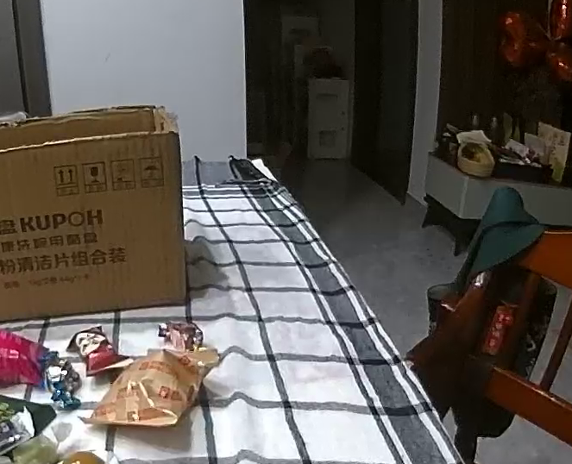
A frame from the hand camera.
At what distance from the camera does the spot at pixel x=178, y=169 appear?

about 39.9 centimeters

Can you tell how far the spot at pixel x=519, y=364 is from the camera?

about 58.8 centimeters

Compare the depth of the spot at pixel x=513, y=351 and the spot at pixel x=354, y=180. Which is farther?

the spot at pixel x=354, y=180

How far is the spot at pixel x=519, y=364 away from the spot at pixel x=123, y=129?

about 51.6 centimeters

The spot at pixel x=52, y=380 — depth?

about 32.3 centimeters

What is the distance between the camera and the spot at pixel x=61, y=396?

about 30.9 centimeters

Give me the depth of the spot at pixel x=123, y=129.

about 51.0 centimeters

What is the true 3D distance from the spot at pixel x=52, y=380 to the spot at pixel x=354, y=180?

about 322.7 centimeters

